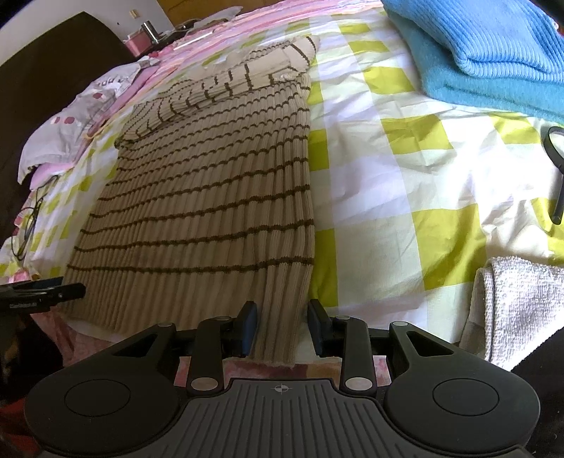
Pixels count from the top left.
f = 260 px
> i need the depth for point [81, 122]
Give it in inches. Tell me briefly.
It's about 22.8 inches away.
> i need the depth for point [63, 251]
Give it in inches. Tell me briefly.
It's about 13.3 inches away.
> i need the depth for point [428, 202]
Give it in inches. Tell me briefly.
It's about 6.4 inches away.
